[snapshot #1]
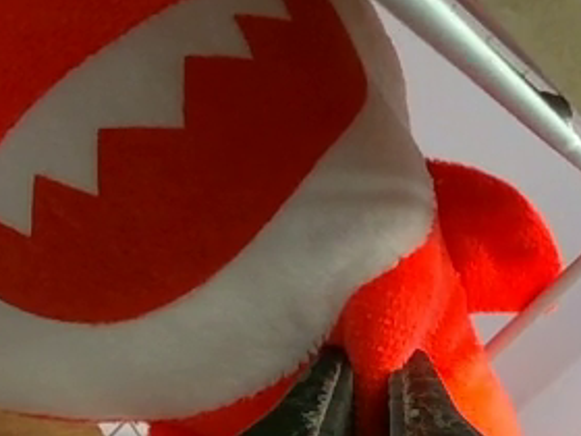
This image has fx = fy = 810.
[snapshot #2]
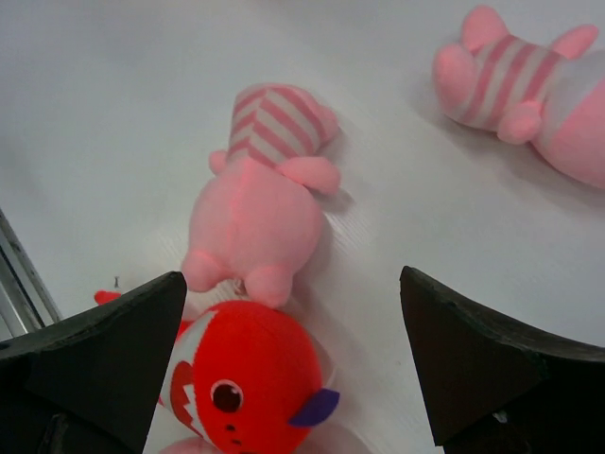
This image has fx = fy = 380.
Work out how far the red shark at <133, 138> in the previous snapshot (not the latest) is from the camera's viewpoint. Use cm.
13.2 cm
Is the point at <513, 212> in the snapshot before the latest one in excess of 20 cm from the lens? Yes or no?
no
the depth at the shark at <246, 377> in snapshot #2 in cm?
24.6 cm
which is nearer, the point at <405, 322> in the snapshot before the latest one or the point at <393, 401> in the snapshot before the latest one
the point at <393, 401> in the snapshot before the latest one
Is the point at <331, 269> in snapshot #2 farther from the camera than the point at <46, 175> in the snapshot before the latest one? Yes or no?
yes
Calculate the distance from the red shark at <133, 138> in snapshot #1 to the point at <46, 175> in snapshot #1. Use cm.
1.5 cm
